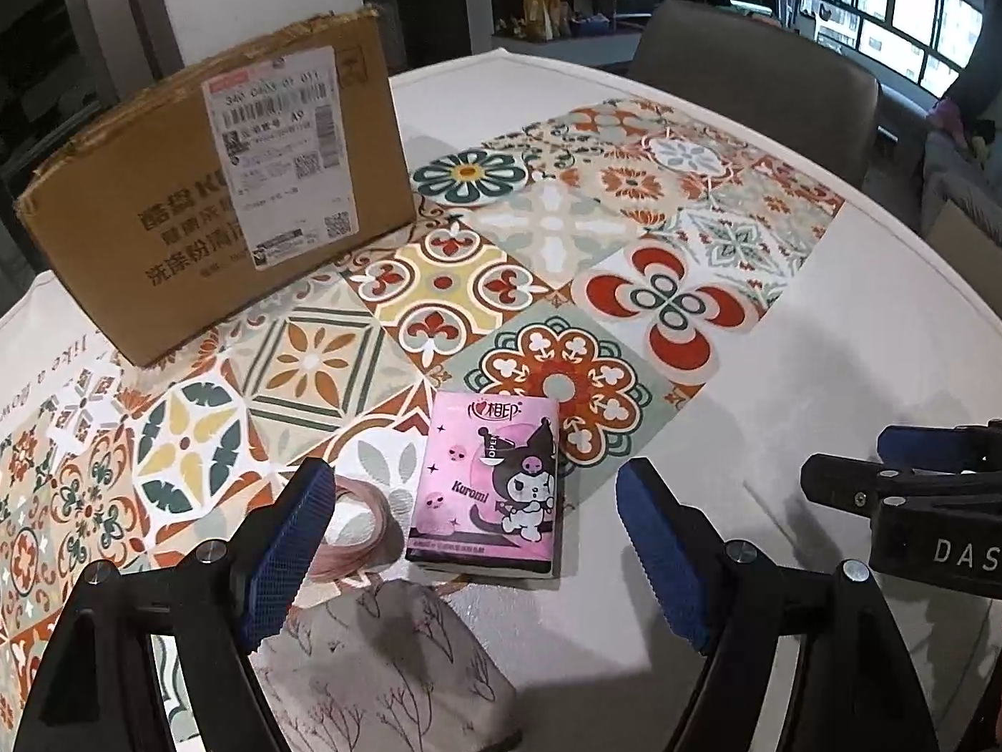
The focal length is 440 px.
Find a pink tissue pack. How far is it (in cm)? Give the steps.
Location: (492, 491)
Edges: (420, 480), (559, 488)
Apparent size = sqrt((559 - 420)**2 + (488 - 480)**2) = 139 px
Real size ~ 5.0 cm
Depth = focal length * real size / apparent size = 440 * 5.0 / 139 = 15.8 cm
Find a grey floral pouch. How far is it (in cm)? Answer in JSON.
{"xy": [374, 685], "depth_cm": 11.4}
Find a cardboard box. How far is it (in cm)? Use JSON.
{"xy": [224, 184], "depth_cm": 20.2}
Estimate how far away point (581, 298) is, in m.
0.241
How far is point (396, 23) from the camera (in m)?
2.723
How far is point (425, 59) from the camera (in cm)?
280.6
